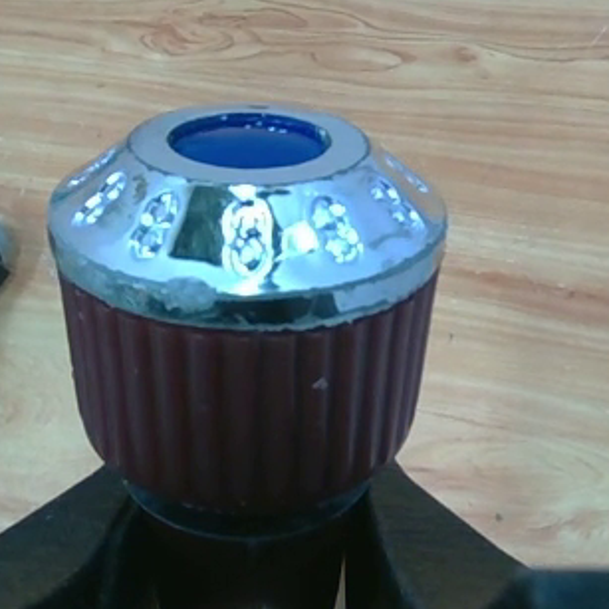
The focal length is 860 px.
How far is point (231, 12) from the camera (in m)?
0.43
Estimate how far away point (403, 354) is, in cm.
8.3
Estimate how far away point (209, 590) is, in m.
0.10
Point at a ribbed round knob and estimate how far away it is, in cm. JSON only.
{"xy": [244, 231], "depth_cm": 7.1}
